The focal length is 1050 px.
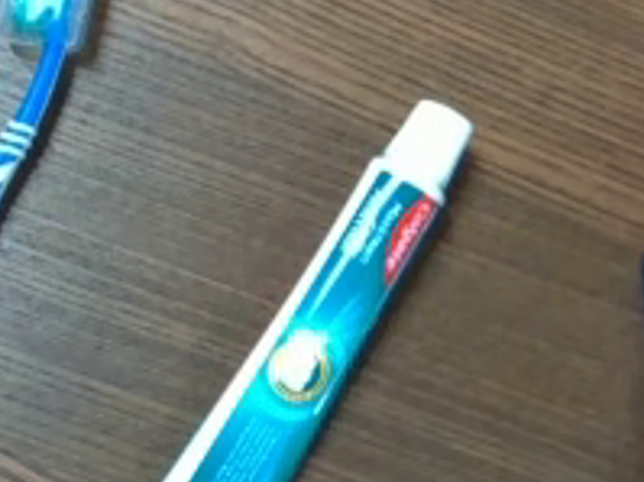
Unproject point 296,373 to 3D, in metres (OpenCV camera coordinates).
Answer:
(-0.007, 0.033, 0.262)

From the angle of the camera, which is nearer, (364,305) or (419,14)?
(364,305)

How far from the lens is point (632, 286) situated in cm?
29.2

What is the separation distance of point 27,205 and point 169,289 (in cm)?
4.5

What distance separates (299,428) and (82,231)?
3.06 inches

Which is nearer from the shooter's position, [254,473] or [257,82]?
[254,473]

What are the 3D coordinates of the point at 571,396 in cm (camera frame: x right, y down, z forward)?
(6.5, 4.1, 28.6)

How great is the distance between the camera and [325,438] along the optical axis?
0.908 ft

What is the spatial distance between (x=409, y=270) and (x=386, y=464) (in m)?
0.052

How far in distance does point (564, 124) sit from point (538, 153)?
0.036 feet

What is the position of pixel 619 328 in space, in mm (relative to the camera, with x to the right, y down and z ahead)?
(78, 24, 290)

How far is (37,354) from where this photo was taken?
27.1 cm

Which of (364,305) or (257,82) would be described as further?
(257,82)

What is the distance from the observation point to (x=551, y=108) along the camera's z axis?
0.971 feet

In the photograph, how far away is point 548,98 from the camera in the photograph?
29.6cm

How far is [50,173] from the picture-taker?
27.8 centimetres

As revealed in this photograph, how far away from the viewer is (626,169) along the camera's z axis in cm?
29.6

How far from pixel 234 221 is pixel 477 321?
0.070 meters

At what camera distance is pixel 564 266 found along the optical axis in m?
0.290

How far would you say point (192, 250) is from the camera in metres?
0.279

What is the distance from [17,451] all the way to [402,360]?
0.104 m
